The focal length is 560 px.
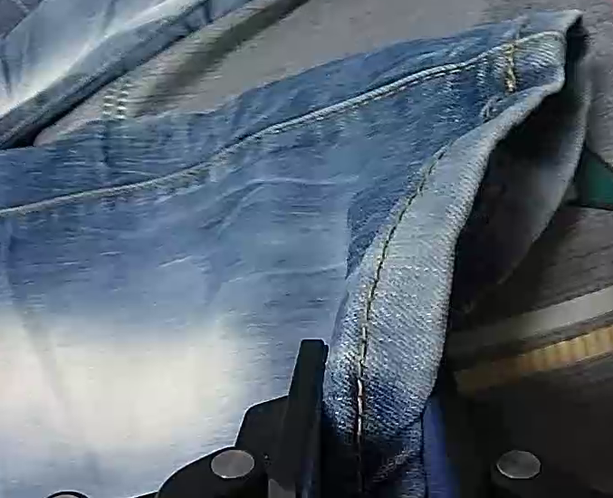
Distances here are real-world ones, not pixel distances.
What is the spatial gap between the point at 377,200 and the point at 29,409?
0.16m

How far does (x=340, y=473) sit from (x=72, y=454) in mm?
131

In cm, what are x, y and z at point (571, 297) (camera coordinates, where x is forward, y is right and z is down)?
(12.9, 6.6, 1.3)

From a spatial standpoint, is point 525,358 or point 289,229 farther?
point 289,229

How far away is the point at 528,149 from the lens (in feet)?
0.47

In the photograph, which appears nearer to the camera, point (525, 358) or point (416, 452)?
point (416, 452)

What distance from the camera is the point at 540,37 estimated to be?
0.16 m

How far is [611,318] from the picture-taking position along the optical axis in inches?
4.81

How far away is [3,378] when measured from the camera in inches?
8.52

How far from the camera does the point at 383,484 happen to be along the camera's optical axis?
0.319ft

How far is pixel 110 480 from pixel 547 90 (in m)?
0.18

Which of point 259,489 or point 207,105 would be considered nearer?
point 259,489

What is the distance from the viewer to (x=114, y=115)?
0.811 feet

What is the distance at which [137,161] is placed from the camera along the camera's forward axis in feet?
0.74

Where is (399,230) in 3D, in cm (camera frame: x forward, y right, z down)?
(11.5, 1.9, -0.4)

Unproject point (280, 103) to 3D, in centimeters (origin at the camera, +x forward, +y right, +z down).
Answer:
(19.8, -1.0, -5.2)

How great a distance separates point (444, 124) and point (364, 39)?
0.07 metres

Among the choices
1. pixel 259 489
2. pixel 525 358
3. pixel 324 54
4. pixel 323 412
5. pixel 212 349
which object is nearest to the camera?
pixel 259 489

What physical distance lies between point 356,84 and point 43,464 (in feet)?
0.60

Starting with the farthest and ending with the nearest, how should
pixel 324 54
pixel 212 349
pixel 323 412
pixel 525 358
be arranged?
pixel 324 54 → pixel 212 349 → pixel 525 358 → pixel 323 412

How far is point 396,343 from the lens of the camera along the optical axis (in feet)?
0.34

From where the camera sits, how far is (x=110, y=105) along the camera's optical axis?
255 millimetres

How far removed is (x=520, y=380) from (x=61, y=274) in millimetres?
181
